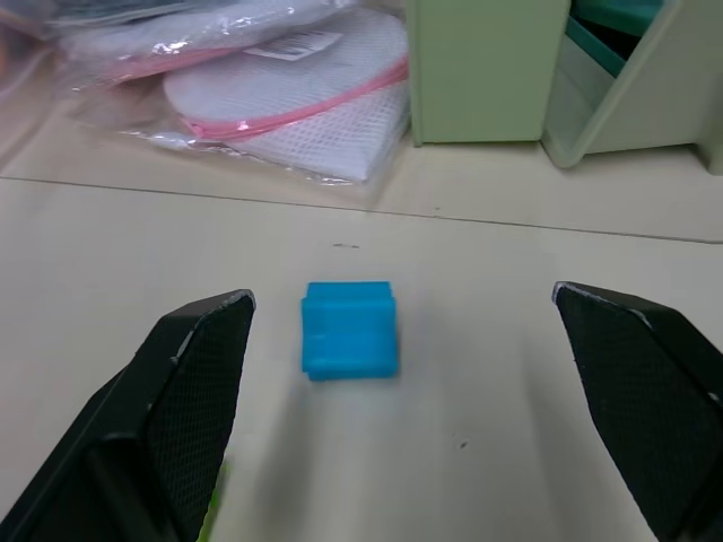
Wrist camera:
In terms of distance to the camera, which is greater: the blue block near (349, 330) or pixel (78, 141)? Pixel (78, 141)
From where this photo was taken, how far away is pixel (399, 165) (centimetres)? 22.8 centimetres
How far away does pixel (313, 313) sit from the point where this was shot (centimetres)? 14.8 centimetres
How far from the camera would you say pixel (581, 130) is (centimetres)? 20.8 centimetres
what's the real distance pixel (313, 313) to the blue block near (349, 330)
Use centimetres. 1.3 centimetres
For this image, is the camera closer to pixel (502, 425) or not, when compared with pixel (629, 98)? Yep
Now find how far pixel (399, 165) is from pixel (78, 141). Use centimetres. 19.2 centimetres
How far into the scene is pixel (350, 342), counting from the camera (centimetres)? 14.6 centimetres
